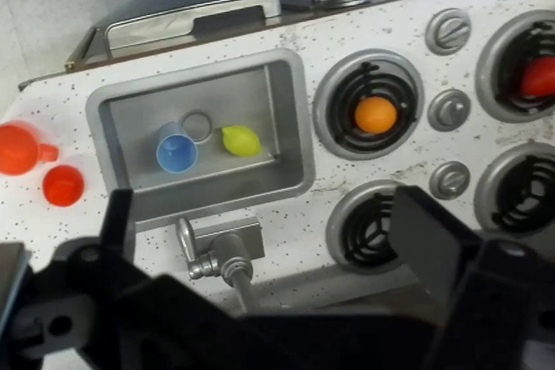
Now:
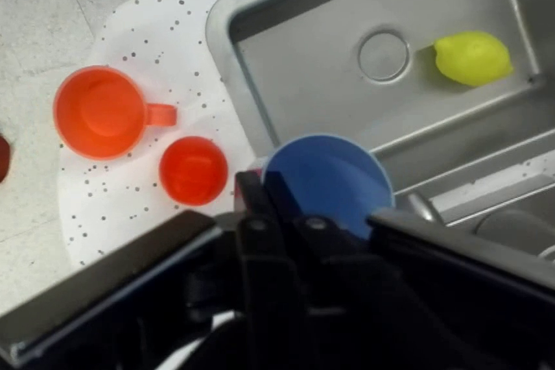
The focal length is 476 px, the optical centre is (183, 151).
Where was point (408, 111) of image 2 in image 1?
[204, 163]
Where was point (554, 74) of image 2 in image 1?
[285, 156]
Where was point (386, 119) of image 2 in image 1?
[191, 166]
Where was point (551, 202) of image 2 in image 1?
[252, 232]
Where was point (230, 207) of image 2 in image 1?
[84, 207]
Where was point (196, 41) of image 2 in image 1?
[78, 112]
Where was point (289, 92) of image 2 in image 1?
[136, 139]
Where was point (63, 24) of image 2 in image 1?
out of view
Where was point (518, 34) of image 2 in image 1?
[271, 131]
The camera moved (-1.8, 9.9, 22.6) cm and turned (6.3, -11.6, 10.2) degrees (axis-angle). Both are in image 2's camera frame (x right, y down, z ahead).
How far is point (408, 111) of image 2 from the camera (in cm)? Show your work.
In image 1: (204, 163)
Lens distortion: small
Without the rotation = (204, 163) rotated by (-6.3, 11.6, -10.2) degrees = (310, 204)
Shift in x = 310 − 408 = -98 px
Pixels from centre = 310 − 183 = 127 px
Depth = (focal length × move right − pixels from centre × move ahead) ÷ shift = (476 × (-1.8) − 127 × 22.6) ÷ (-98) = (-856.8 − 2870.2) ÷ (-98) = -3727 ÷ (-98) = 38.0 cm
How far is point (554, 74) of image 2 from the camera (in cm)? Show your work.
In image 1: (285, 156)
Lens distortion: small
Without the rotation = (285, 156) rotated by (-6.3, 11.6, -10.2) degrees = (396, 182)
Shift in x = 396 − 554 = -158 px
Pixels from centre = 396 − 183 = 213 px
Depth = (focal length × move right − pixels from centre × move ahead) ÷ shift = (476 × (-1.8) − 213 × 22.6) ÷ (-158) = (-856.8 − 4813.8) ÷ (-158) = -5670.6 ÷ (-158) = 35.9 cm
